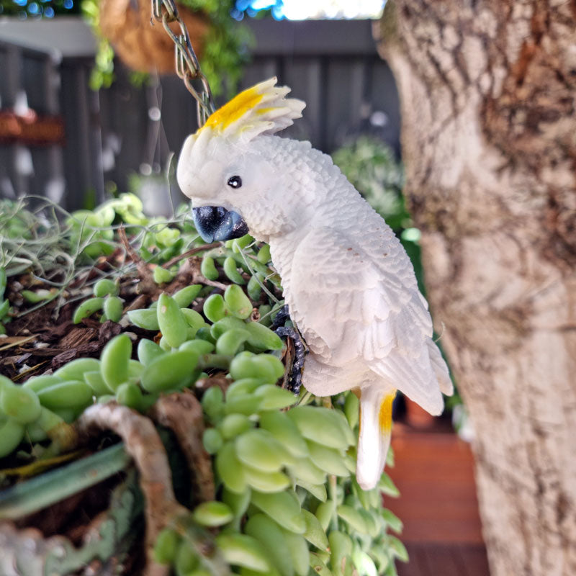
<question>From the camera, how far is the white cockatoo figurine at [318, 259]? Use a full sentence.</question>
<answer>The white cockatoo figurine at [318, 259] appears at a camera distance of 20.9 cm.</answer>
